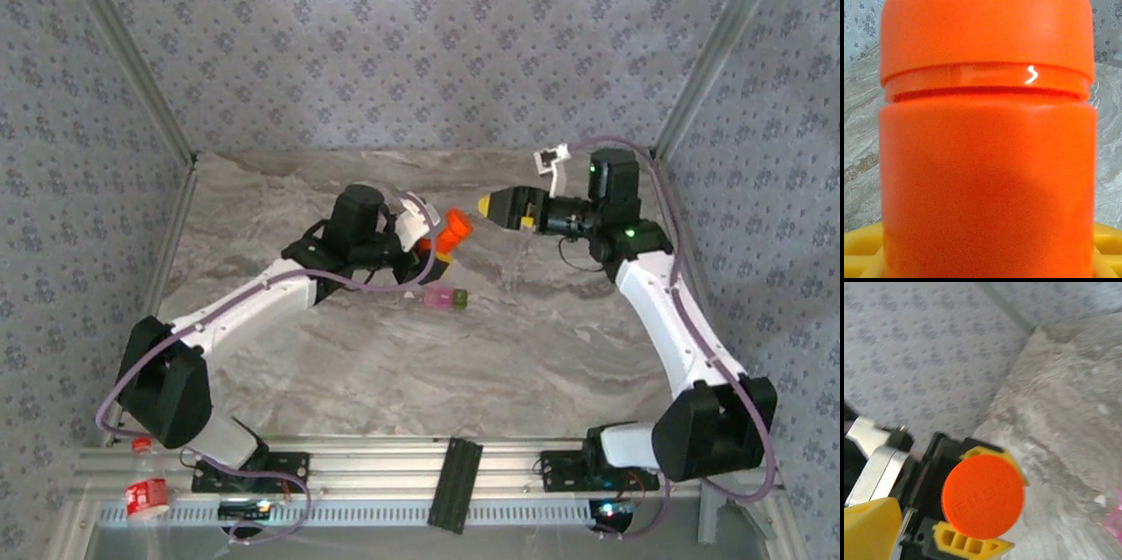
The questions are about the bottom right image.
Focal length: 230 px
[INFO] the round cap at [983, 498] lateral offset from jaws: 1.7 cm to the left
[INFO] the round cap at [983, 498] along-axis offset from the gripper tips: 3.3 cm
